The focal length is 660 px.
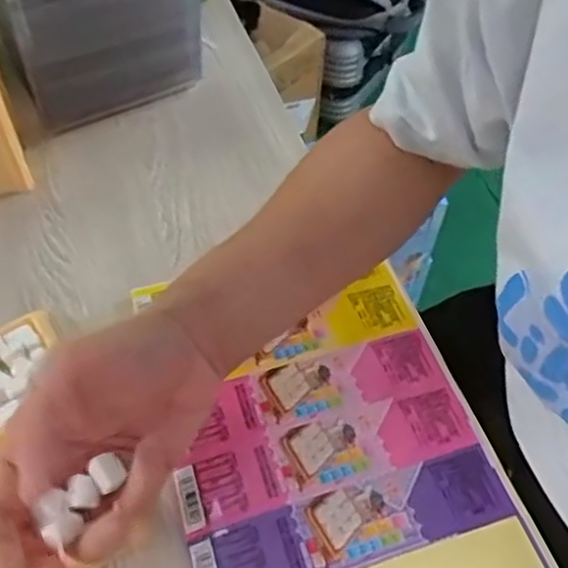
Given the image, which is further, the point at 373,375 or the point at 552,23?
the point at 373,375

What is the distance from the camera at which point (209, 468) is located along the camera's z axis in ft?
1.194

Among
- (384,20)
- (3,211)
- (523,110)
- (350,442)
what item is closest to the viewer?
(523,110)

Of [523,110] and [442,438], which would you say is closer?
[523,110]

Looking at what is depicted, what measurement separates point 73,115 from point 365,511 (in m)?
0.375

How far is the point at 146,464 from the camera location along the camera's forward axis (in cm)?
29.9

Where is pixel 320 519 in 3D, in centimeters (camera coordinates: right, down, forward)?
(1.9, 12.1, 34.9)

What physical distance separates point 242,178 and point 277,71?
69.5cm

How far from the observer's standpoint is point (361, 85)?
4.856 ft

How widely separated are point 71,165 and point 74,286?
123 millimetres

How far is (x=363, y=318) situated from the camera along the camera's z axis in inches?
16.79

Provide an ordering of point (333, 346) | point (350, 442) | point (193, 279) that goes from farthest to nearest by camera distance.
point (333, 346) → point (350, 442) → point (193, 279)

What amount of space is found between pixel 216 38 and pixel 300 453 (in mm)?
408

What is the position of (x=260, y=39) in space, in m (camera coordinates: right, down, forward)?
(-0.045, -0.470, 1.232)

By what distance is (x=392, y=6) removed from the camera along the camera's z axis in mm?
1368

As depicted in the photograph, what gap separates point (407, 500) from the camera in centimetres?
35.8

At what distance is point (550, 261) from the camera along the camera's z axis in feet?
0.902

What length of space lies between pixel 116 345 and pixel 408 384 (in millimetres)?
184

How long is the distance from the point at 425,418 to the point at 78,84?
36.0 cm

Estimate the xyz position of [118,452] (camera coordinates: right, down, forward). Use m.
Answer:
(-0.078, 0.079, 0.319)

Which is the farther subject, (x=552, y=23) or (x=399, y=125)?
(x=399, y=125)

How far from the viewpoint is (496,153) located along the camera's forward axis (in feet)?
1.184

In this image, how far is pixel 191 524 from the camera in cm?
34.9
